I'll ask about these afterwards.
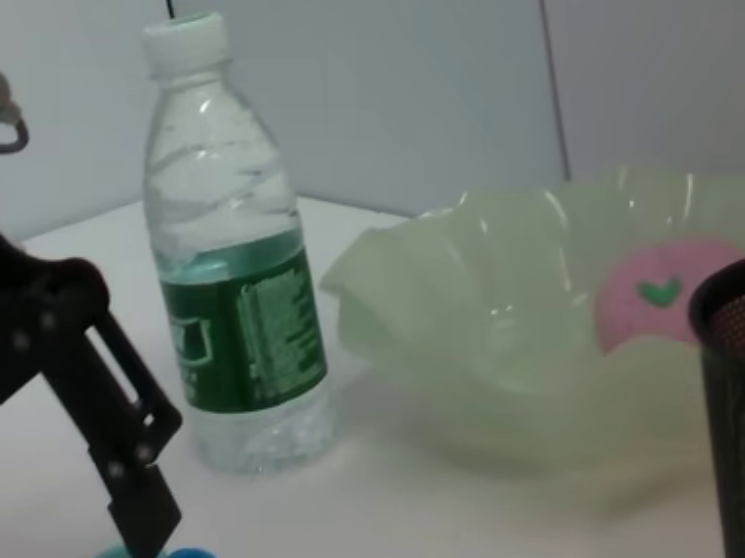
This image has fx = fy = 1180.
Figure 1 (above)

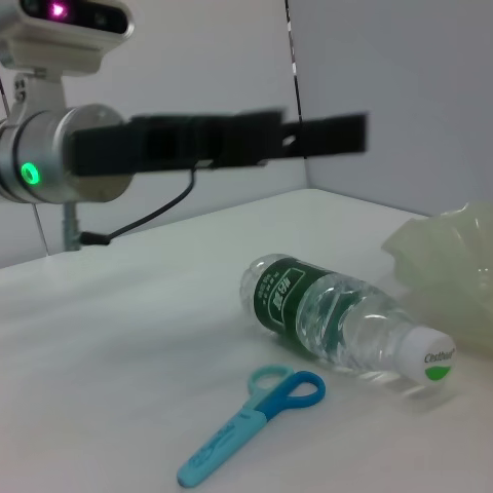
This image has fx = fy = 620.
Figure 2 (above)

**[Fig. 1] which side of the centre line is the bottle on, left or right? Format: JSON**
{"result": "left"}

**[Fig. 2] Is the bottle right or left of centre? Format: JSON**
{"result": "right"}

